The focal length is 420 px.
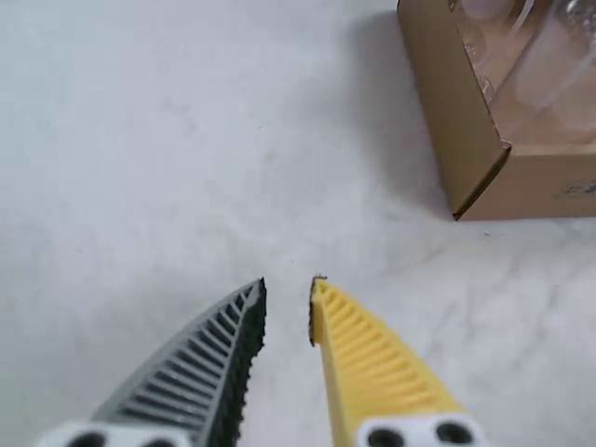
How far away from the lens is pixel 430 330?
0.177m

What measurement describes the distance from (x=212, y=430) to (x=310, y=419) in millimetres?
92

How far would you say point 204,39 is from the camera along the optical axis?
26.8 centimetres

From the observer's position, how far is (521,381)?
0.551 feet

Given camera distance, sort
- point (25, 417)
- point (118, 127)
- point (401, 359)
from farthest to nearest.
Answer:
point (118, 127) > point (25, 417) > point (401, 359)

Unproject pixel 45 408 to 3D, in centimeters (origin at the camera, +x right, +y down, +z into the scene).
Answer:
(-9.7, 6.9, 16.0)

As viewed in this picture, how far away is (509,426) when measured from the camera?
0.160m

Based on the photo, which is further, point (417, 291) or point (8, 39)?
point (8, 39)

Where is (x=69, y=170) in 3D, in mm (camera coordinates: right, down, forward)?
(-115, -28, 212)

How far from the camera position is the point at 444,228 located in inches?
7.94

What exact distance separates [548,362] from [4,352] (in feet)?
0.724

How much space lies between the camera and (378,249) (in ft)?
0.642

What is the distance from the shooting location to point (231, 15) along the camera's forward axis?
282 mm

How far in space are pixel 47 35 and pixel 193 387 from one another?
10.61 inches

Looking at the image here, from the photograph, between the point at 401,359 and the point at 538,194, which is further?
the point at 538,194

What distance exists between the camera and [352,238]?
19.8 cm

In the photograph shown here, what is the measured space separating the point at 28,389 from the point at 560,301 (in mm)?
222

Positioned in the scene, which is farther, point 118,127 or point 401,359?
point 118,127

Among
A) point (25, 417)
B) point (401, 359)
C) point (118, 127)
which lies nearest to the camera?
point (401, 359)

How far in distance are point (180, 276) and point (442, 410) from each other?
0.431 feet

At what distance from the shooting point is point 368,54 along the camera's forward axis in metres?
0.263

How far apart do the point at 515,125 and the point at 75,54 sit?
0.841 ft

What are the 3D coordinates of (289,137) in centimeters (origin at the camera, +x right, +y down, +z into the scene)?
(-0.5, -4.9, 22.9)
